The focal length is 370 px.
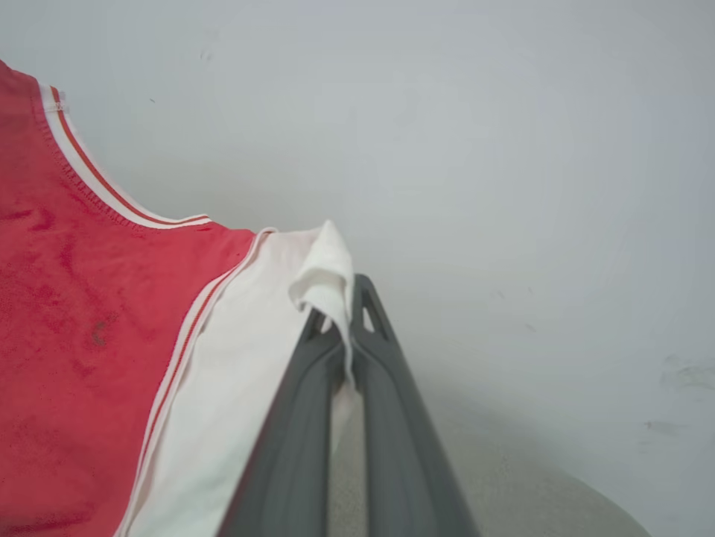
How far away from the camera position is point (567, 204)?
0.42m

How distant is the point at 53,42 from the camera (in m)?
0.56

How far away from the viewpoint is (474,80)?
39.4 centimetres

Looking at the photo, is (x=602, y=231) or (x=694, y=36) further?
(x=602, y=231)

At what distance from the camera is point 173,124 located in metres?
0.55

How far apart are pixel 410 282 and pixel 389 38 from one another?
308 millimetres

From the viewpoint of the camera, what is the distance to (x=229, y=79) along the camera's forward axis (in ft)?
1.60

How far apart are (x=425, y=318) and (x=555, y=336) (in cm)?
17.4

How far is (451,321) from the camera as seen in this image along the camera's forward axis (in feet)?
1.76

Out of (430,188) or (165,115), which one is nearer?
(430,188)

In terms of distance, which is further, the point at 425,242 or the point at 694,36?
the point at 425,242

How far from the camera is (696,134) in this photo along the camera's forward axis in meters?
0.35

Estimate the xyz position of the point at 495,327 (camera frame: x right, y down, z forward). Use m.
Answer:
(0.193, 0.083, 0.517)

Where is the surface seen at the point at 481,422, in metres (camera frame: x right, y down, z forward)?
(0.140, 0.174, 0.416)

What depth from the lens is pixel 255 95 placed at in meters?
0.48

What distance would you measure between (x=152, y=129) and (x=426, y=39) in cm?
44.1

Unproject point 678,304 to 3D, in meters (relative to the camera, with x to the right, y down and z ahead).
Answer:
(0.372, 0.042, 0.423)

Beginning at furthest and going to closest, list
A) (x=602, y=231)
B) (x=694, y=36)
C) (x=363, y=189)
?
1. (x=363, y=189)
2. (x=602, y=231)
3. (x=694, y=36)

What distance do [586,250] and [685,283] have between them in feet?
0.36

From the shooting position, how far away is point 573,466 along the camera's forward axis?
407 mm

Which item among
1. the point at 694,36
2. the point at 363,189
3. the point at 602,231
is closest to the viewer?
the point at 694,36

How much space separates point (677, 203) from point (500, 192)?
176 millimetres

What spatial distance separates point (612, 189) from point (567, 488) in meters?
0.32
